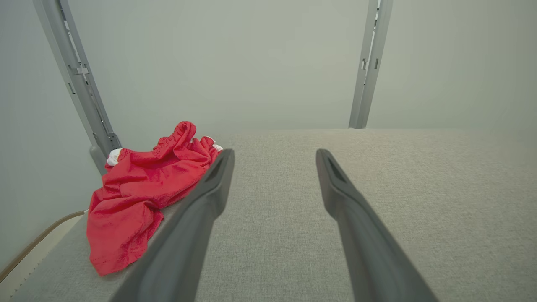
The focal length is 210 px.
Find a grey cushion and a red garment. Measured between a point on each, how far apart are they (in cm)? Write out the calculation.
Grey cushion: at (444, 180), depth ≈ 31.1 cm
Red garment: at (153, 176), depth ≈ 32.7 cm
Gap across the image ≈ 46.2 cm
Depth gap = 32.7 − 31.1 = 1.6 cm
Total distance = √(gap across the image² + depth gap²) = √(46.2² + 1.6²) = 46.2 cm
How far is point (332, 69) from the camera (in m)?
0.73
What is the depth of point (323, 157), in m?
0.10
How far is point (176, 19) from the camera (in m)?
0.65
